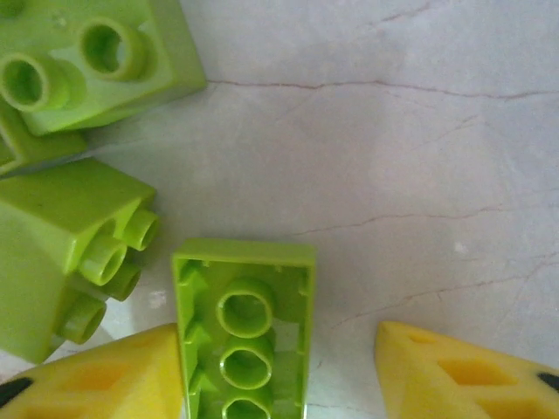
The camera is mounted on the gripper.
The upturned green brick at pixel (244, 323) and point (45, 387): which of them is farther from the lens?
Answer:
upturned green brick at pixel (244, 323)
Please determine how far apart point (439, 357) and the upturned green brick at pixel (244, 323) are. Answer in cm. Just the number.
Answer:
4
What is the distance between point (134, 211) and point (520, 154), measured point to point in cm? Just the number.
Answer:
9
